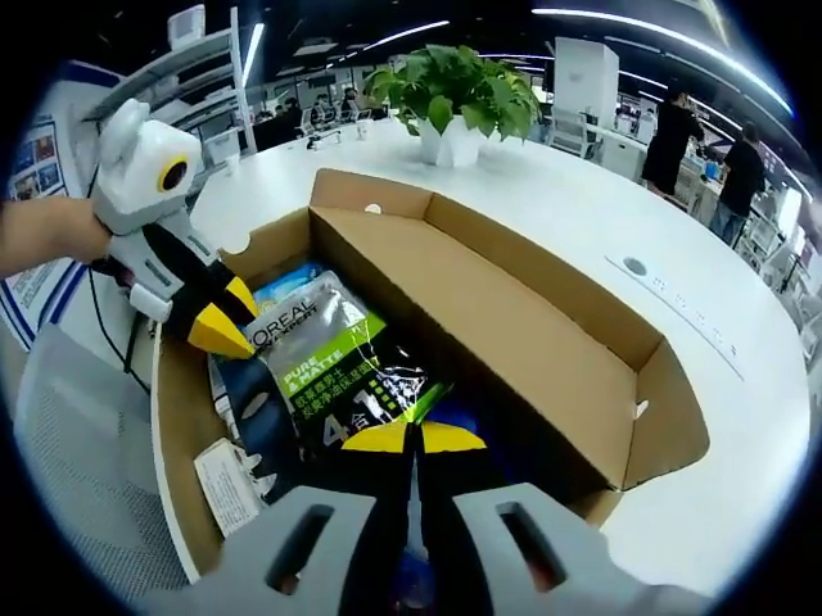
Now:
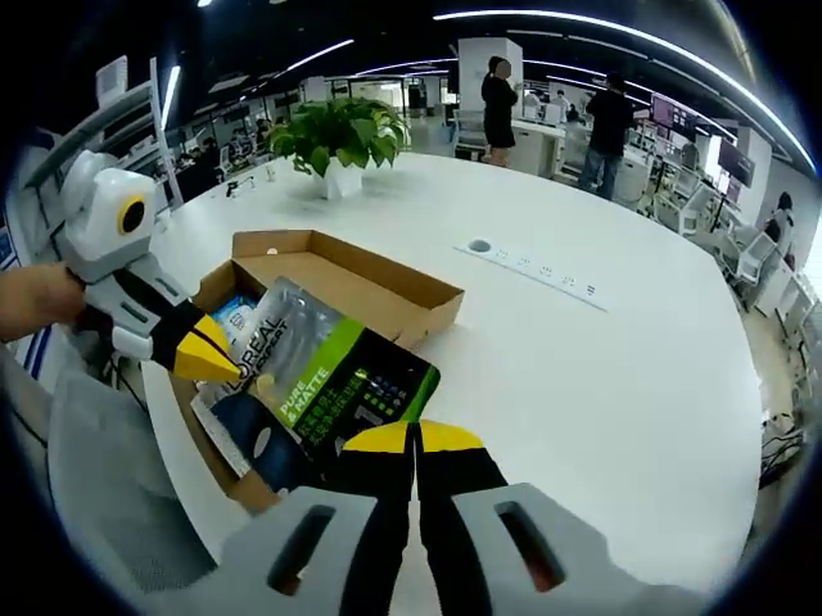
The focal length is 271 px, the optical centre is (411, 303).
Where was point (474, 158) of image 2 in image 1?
hidden
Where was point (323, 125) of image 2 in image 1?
[446, 74]
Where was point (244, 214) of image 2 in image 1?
[327, 168]
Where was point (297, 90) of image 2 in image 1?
[386, 65]
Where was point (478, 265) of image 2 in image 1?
[638, 290]
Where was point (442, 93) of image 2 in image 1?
[536, 90]
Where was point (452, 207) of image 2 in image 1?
[590, 207]
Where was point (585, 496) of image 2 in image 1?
out of view
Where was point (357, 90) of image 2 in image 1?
hidden
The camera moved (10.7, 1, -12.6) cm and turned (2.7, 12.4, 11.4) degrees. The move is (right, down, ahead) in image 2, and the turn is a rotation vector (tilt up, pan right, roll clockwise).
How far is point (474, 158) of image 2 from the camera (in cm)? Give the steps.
Match in image 1: hidden, so can't triangulate
Depth by eye ~ 305.0 cm
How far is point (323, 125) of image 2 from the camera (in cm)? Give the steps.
Match in image 1: (446, 74)
Lens distortion: too large to triangulate
Depth by eye ~ 51.3 cm
